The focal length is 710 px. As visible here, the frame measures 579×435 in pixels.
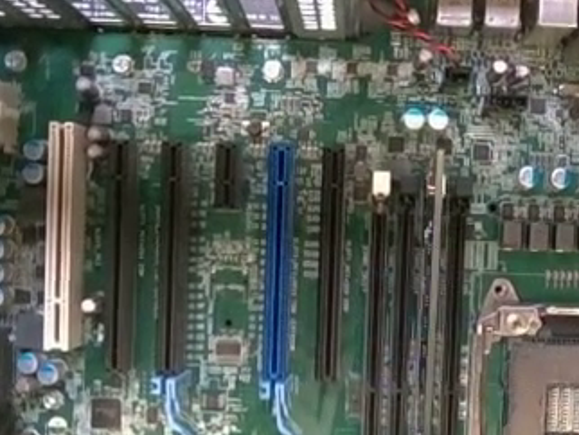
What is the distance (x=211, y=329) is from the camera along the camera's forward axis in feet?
0.927

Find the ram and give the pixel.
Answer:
(434, 308)

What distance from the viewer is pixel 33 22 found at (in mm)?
285

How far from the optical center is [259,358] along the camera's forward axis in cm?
28.0

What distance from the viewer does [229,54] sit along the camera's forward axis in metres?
0.285

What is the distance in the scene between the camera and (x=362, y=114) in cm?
27.9

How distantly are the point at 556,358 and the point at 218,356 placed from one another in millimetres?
134

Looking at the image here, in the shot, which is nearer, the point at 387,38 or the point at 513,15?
the point at 513,15

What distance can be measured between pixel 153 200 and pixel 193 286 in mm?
37

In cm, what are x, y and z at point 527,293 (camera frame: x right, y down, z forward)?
(9.4, 3.0, 27.1)

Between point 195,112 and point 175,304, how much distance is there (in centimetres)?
7.5

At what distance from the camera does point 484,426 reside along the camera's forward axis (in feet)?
0.883

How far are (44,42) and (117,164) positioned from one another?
5.9 centimetres

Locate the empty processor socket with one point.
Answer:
(565,396)

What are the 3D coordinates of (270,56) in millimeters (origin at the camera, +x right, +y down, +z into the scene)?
(-7, -63, 284)

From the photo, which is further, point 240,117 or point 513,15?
point 240,117

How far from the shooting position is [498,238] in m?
0.272

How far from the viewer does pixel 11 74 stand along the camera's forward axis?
291 mm
